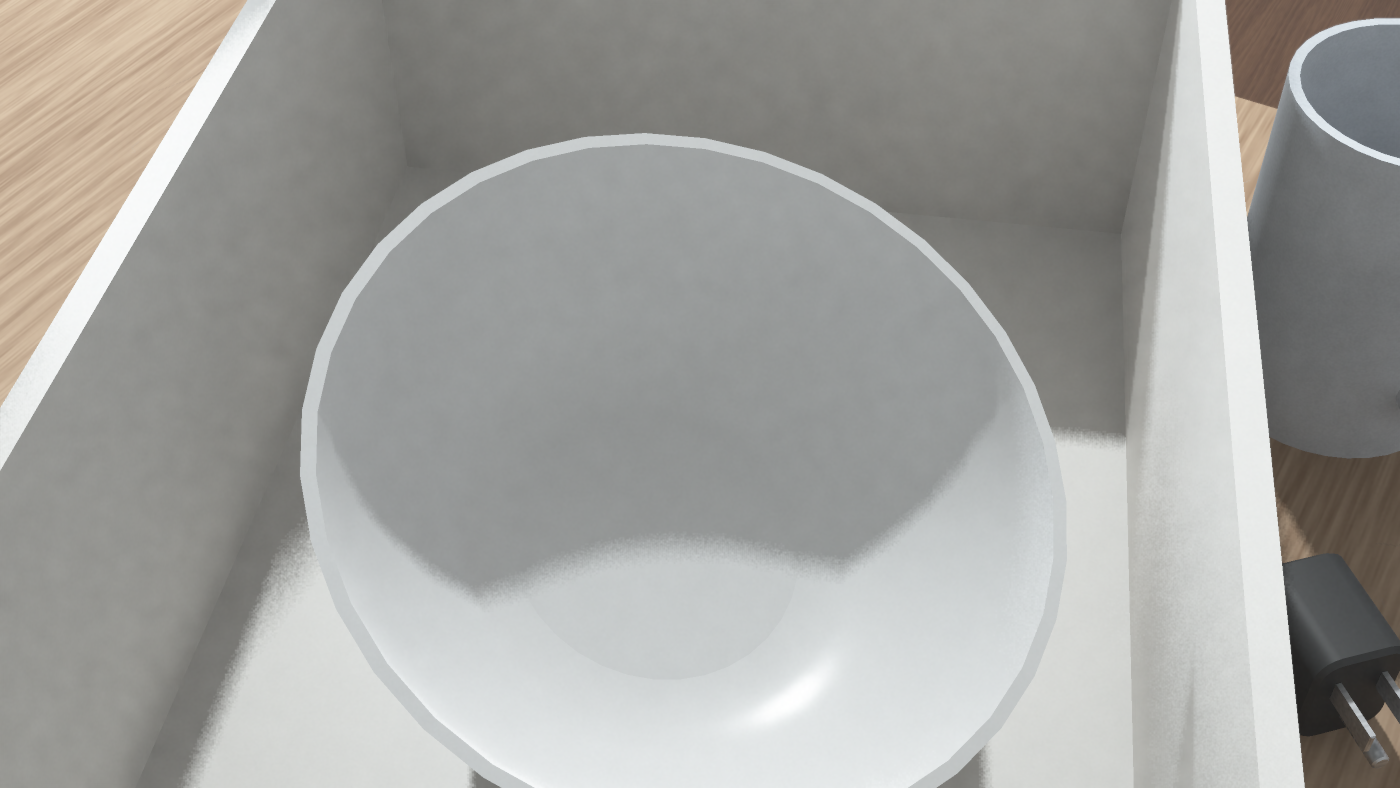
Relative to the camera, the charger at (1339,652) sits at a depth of 42.7 cm.
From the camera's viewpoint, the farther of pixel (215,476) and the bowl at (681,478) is pixel (215,476).
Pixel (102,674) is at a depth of 41.0 cm.
